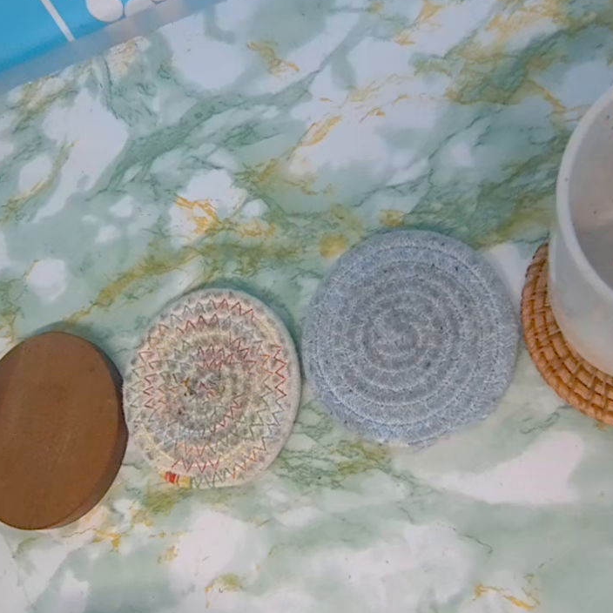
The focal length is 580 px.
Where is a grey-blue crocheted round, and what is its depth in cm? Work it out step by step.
Location: (410, 326)
Endpoints: (388, 442), (433, 233)
Size in the image = sqrt((433 - 388)**2 + (442 - 233)**2) = 214 px
Physical size ~ 10.2 cm
Depth = focal length * physical size / size in the image = 580 * 10.2 / 214 = 27.6 cm
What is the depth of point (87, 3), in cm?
42.2
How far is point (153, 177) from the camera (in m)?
0.367
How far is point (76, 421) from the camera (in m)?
0.338
